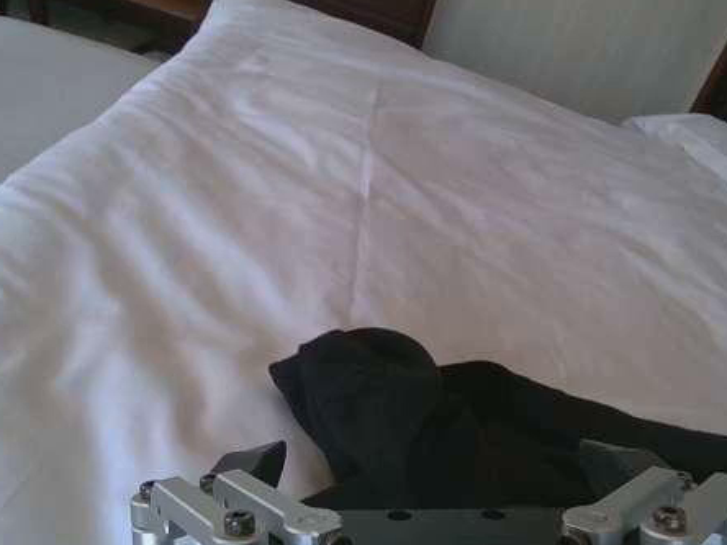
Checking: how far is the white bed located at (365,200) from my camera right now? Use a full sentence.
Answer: From where the picture was taken, the white bed located at (365,200) is about 66.6 cm away.
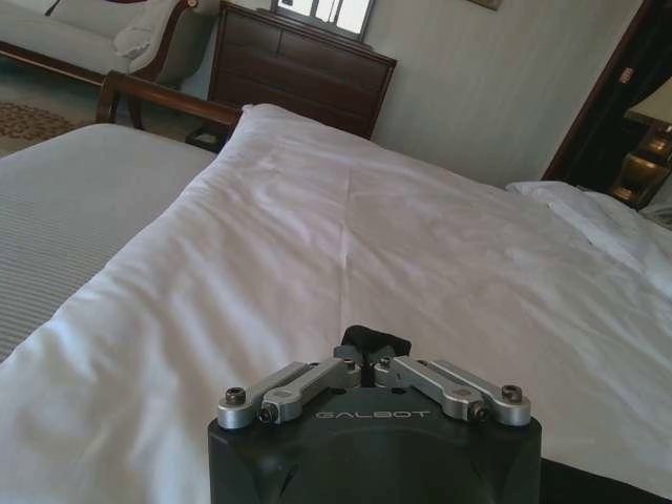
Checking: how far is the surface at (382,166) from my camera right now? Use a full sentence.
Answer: From where the picture was taken, the surface at (382,166) is about 119.9 cm away.
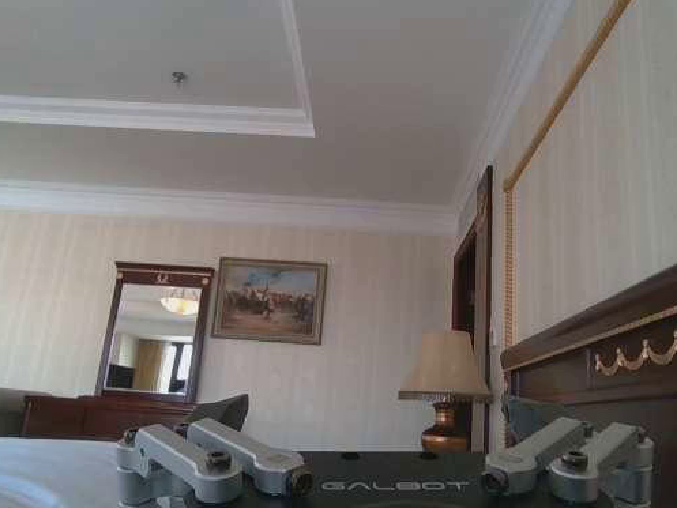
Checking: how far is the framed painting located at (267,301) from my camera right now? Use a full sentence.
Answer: From where the picture was taken, the framed painting located at (267,301) is about 388.0 cm away.
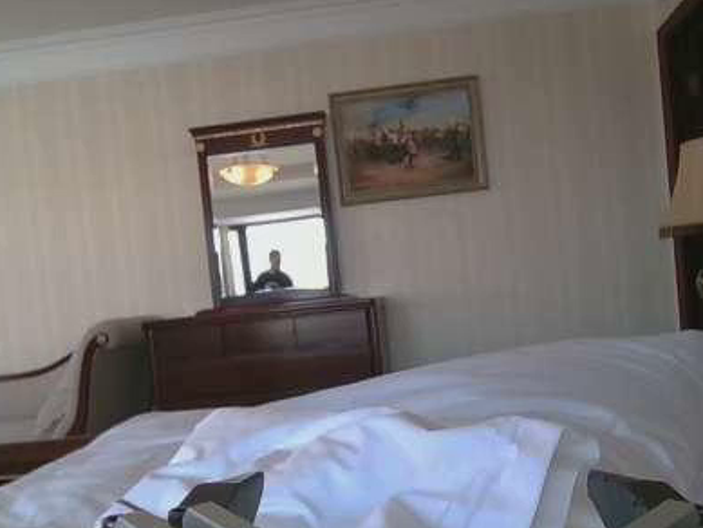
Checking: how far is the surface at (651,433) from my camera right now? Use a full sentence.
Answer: From where the picture was taken, the surface at (651,433) is about 84.8 cm away.
